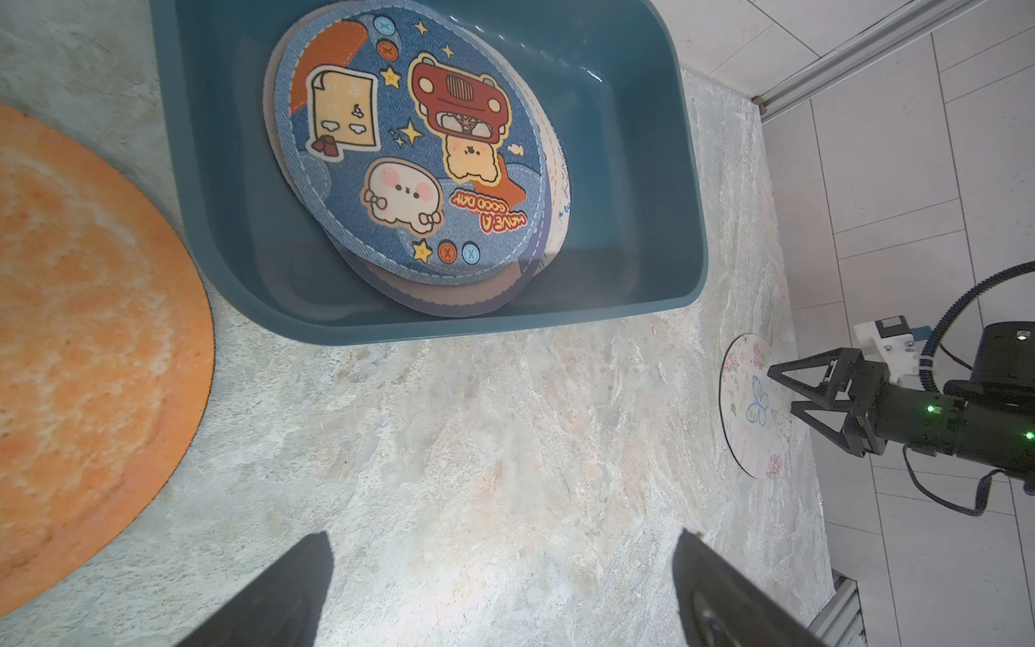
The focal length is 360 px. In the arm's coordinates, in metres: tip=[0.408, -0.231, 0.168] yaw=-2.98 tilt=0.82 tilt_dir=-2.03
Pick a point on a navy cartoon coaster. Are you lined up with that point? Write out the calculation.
Navy cartoon coaster: at (408, 151)
Spot straight below the gripper: (377, 458)
Gap right in the image ≈ 0.004 m
Gap up in the image ≈ 0.180 m
Image right, in the arm's axes = (cos(yaw), sin(yaw)) = (cos(-2.98), sin(-2.98)) = (-0.987, -0.161)
Image up, in the arm's axes = (-sin(yaw), cos(yaw)) = (0.161, -0.987)
Move = gap right × image right + gap up × image up = 0.004 × (-0.987, -0.161) + 0.180 × (0.161, -0.987) = (0.025, -0.178) m
Target = tip + move = (0.408, -0.231) + (0.025, -0.178) = (0.433, -0.409) m
Length of the move = √(0.025² + (-0.178)²) = 0.180 m
Lined up (within 0.02 m)? 0.180 ≥ 0.02, so no
